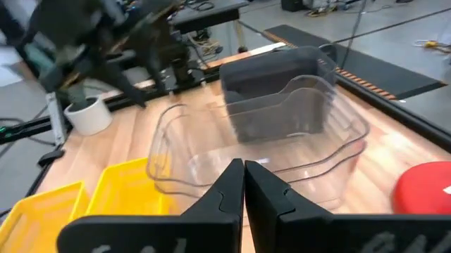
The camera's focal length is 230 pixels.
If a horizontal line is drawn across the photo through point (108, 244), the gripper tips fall above it.
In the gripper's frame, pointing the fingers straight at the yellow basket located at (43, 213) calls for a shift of 323 mm to the left and 220 mm down.
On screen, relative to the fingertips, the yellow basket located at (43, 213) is lower.
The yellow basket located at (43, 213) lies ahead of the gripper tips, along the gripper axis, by 218 mm.
